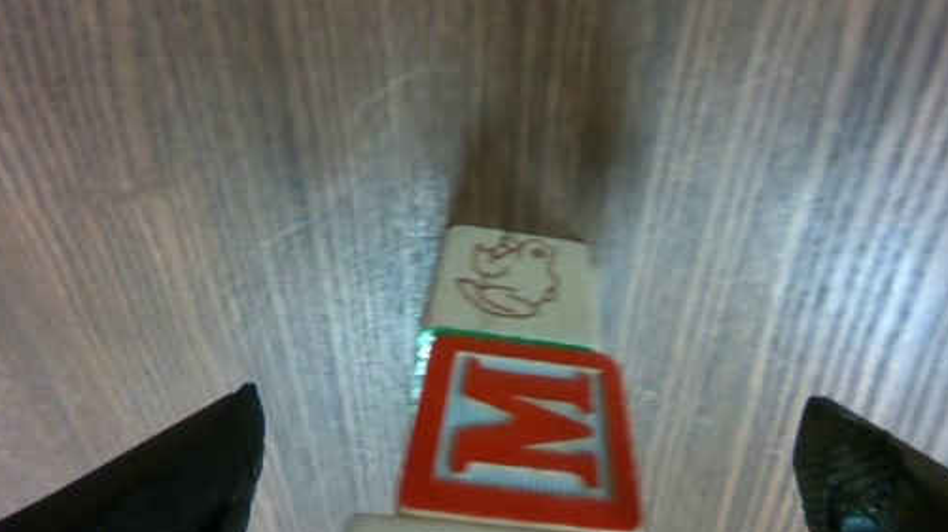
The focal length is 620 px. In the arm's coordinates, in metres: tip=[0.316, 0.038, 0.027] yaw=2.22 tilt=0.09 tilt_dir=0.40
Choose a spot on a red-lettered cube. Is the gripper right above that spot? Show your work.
Red-lettered cube: at (521, 447)
Going straight down, the gripper lands at: (534, 273)
Gap right in the image ≈ -0.001 m
Gap up in the image ≈ 0.008 m (measured parallel to the ground, though from here the point appears below the landing spot)
Image right, in the arm's axes = (cos(yaw), sin(yaw)) = (cos(2.22), sin(2.22)) = (-0.605, 0.797)
Image up, in the arm's axes = (-sin(yaw), cos(yaw)) = (-0.797, -0.605)
Move = gap right × image right + gap up × image up = -0.001 × (-0.605, 0.797) + 0.008 × (-0.797, -0.605) = (-0.006, -0.006) m
Target = tip + move = (0.316, 0.038) + (-0.006, -0.006) = (0.310, 0.032) m
Length of the move = √((-0.006)² + (-0.006)²) = 0.008 m
Lined up (within 0.02 m)? 0.008 < 0.02, so yes
